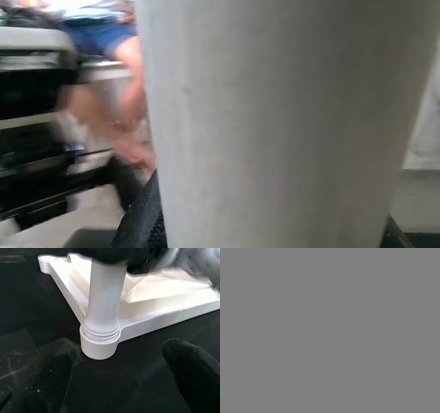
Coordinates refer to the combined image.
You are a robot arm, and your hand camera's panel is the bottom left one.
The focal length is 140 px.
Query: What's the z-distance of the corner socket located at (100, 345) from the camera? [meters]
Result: 0.178 meters.
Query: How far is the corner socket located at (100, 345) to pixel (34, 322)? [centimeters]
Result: 13.2 centimeters.
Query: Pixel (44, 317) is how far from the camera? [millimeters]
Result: 247 millimeters.
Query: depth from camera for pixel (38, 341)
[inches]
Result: 8.2 inches.
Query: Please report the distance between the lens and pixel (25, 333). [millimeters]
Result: 214 millimeters.
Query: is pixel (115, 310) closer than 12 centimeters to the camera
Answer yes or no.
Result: No.
